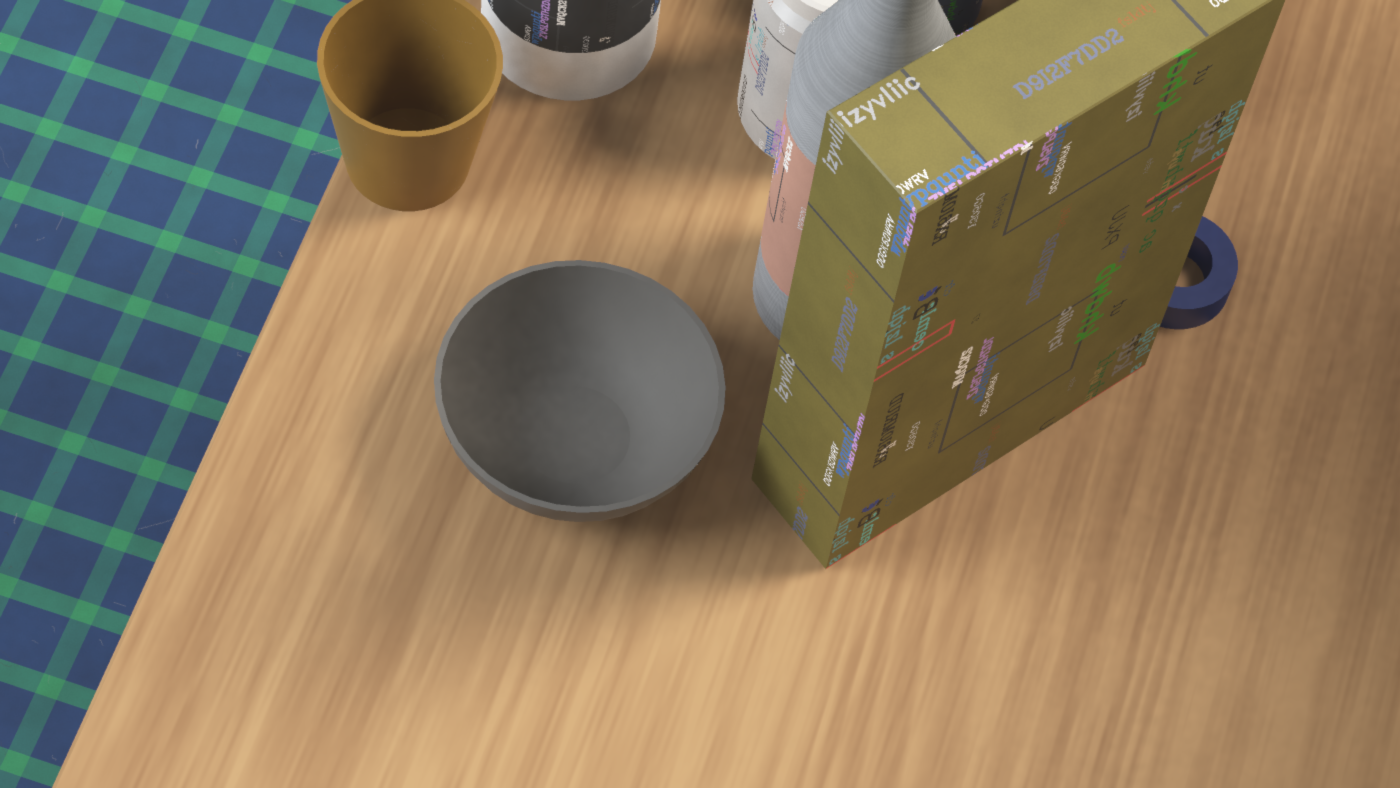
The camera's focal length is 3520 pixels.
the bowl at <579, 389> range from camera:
5.4 feet
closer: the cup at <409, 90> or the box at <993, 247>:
the box
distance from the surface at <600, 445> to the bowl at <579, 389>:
0.1 feet
